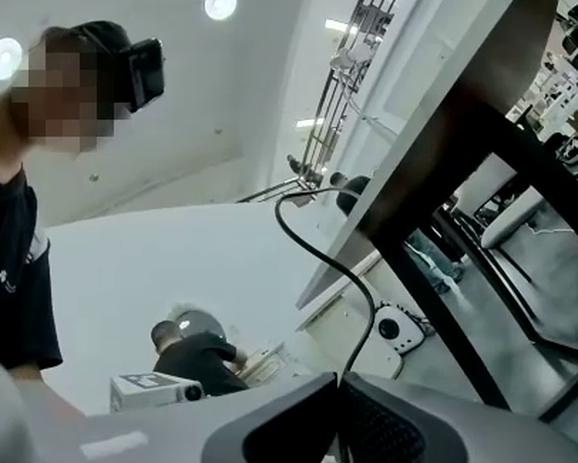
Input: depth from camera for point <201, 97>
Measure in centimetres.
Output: 474 cm
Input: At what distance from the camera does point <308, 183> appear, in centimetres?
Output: 534 cm
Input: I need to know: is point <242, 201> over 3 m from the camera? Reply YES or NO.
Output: YES
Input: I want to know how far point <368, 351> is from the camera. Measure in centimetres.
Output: 128 cm
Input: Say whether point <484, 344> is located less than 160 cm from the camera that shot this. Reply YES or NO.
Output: YES
